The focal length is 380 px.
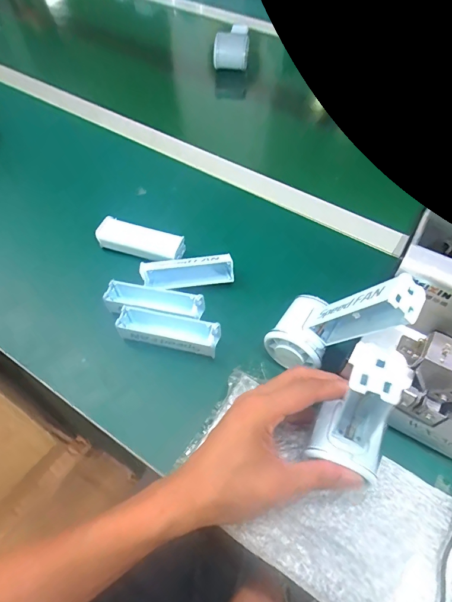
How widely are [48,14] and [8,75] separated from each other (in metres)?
0.82

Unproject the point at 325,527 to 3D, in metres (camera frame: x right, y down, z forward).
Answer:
(0.080, 0.182, 0.301)

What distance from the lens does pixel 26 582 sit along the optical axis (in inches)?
10.48

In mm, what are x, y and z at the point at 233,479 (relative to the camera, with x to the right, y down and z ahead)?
(5, 124, 261)

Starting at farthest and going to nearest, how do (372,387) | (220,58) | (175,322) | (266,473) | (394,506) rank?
1. (220,58)
2. (175,322)
3. (394,506)
4. (266,473)
5. (372,387)

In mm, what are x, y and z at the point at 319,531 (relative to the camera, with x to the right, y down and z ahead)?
(74, 183, 299)

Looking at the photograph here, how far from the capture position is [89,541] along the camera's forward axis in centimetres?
26.9

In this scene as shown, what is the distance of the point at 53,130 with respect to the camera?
625 mm

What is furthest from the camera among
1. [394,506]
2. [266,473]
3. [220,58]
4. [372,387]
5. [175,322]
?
[220,58]

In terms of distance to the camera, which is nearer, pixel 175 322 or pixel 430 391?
pixel 430 391

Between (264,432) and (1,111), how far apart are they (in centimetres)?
67.8

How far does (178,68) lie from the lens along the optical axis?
1848mm

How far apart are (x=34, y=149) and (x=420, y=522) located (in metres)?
0.71

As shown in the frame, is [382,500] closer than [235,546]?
Yes

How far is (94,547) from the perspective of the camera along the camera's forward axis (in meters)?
0.27

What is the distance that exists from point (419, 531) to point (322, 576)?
0.09 metres

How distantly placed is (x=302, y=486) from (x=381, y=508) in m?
0.10

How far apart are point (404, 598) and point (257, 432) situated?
168mm

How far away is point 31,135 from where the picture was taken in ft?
2.04

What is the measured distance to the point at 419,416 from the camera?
0.983 ft

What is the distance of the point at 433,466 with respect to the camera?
0.33m

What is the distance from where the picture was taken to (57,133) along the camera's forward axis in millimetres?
623

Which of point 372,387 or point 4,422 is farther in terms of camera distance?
point 4,422
